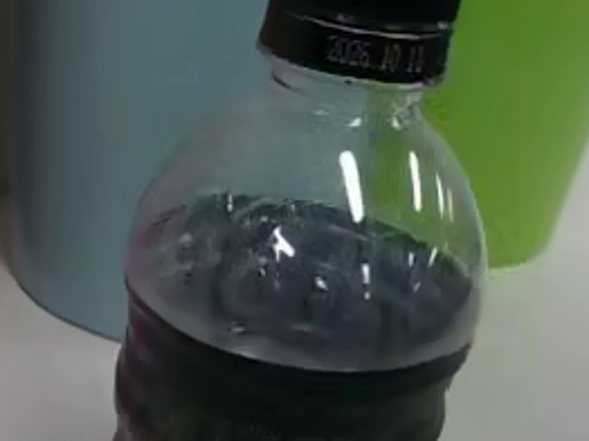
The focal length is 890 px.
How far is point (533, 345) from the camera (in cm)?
39.0
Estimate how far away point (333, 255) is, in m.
0.143
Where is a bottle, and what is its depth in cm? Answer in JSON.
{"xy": [297, 316], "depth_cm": 14.3}
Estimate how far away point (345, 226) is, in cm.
14.4
